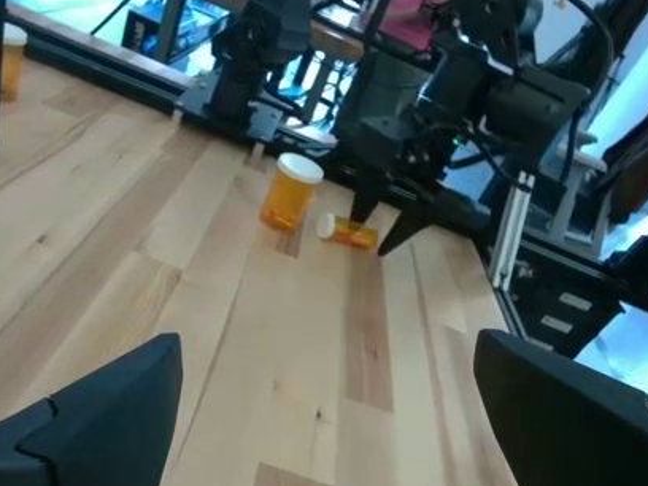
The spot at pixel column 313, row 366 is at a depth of 14.5 inches.
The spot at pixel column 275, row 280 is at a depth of 17.1 inches.
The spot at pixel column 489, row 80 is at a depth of 18.7 inches.
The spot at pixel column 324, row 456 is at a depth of 12.0 inches.
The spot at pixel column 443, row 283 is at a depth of 22.2 inches.
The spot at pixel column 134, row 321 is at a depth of 12.9 inches.
